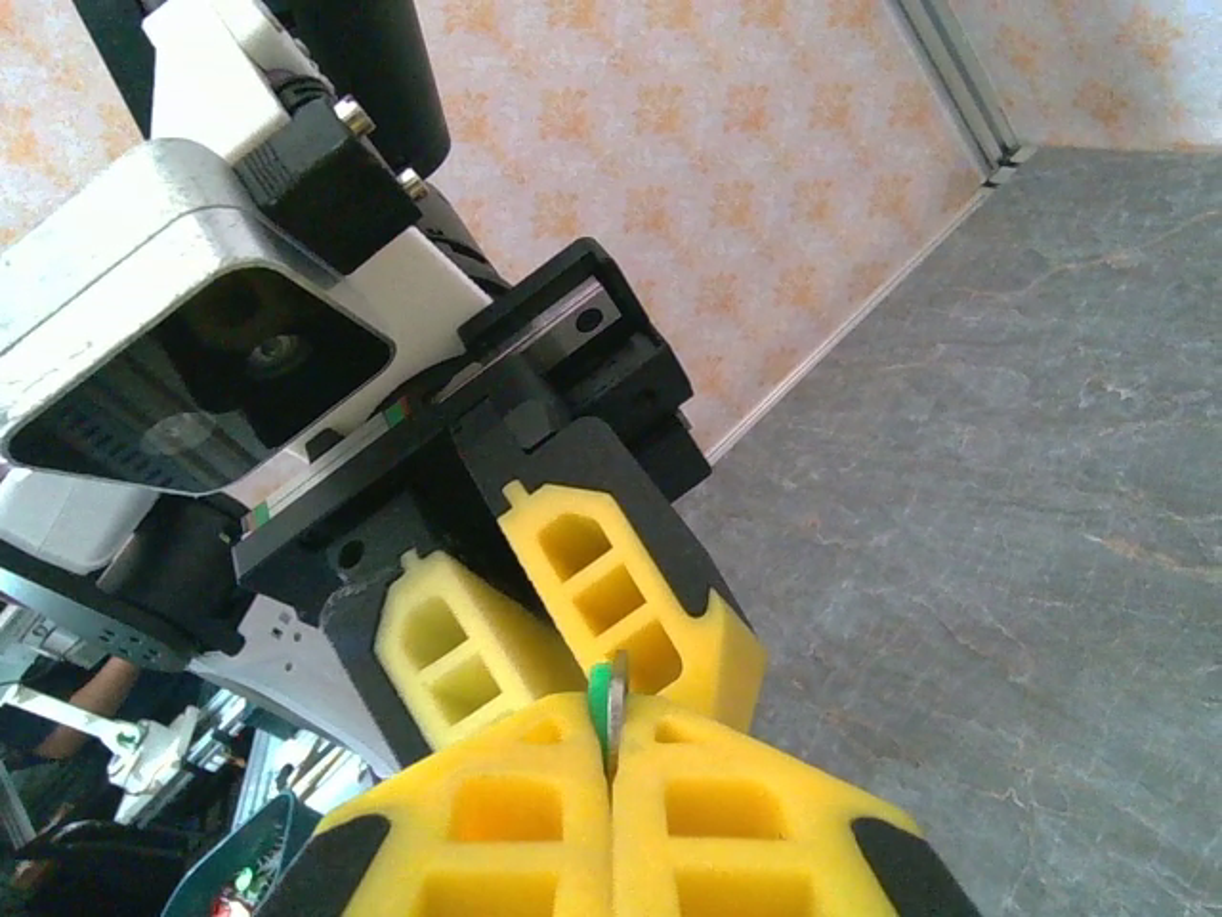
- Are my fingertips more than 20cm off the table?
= Yes.
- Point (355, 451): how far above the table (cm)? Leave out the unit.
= 40.7
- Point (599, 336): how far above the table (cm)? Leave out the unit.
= 38.5
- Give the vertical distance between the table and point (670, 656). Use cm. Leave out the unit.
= 35.8
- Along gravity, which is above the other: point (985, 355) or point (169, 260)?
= point (169, 260)
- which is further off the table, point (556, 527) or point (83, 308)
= point (83, 308)
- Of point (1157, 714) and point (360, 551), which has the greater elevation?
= point (360, 551)
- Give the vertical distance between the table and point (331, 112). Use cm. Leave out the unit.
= 44.6
